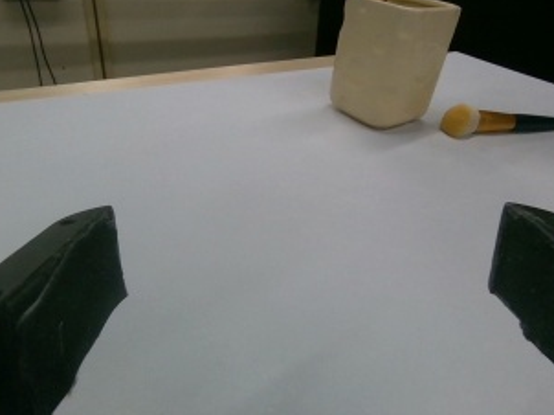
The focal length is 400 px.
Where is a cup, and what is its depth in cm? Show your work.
Position in the image: (391, 57)
Edges: (338, 38), (439, 72)
Span in pixels = √((439 − 338)² + (72 − 38)²) = 107 px
True span ≈ 9.8 cm
Distance = focal length × true span ÷ span in pixels = 400 × 9.8 ÷ 107 = 36.6 cm
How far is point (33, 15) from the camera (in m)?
1.218
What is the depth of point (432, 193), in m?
0.297
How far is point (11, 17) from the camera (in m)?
1.186
